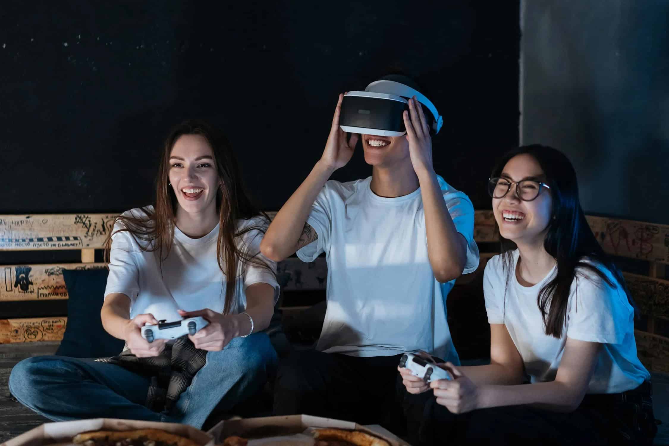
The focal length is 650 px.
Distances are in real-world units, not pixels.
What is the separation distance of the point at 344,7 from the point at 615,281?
2.10 m

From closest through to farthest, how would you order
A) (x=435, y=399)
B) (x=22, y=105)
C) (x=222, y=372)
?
(x=435, y=399)
(x=222, y=372)
(x=22, y=105)

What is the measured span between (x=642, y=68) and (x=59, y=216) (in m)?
2.58

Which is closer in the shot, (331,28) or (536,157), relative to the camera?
(536,157)

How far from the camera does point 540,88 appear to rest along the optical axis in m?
3.26

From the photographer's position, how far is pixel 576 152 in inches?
117

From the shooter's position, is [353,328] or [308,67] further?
[308,67]

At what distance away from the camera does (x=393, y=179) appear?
2.04m

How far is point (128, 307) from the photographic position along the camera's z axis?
1.91 meters

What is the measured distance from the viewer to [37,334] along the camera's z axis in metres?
2.99

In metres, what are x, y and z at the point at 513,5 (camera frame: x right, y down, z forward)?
(0.93, -1.13, 3.38)

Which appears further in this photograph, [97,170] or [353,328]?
[97,170]

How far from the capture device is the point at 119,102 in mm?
3016

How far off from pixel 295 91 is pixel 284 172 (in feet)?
1.32

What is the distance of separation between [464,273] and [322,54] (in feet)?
5.27

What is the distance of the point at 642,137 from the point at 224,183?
5.51 ft

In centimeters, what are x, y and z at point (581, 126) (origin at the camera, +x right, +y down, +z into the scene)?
(112, -44, 294)

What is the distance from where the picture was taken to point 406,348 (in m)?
1.95

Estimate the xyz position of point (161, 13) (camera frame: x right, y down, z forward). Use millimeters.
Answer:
(-808, -976, 3027)

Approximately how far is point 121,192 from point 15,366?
1.39 metres

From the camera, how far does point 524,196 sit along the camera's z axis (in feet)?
5.52

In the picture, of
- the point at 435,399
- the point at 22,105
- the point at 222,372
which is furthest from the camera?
the point at 22,105

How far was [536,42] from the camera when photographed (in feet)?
10.7
